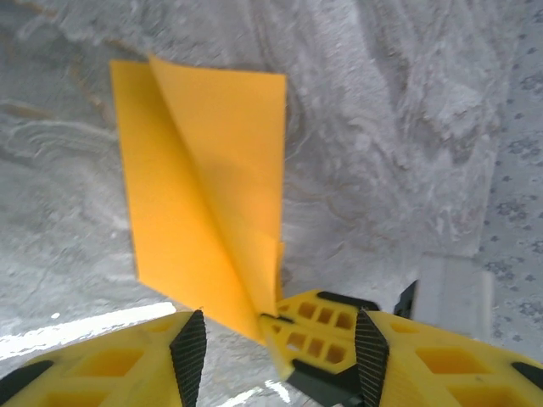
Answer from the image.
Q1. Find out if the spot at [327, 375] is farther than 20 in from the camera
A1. No.

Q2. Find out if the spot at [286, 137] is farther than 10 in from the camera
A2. No.

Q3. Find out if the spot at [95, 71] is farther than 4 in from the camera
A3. Yes.

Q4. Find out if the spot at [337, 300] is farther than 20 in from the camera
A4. No.

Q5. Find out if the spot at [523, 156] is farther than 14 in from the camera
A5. Yes.

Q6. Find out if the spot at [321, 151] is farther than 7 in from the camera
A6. Yes.

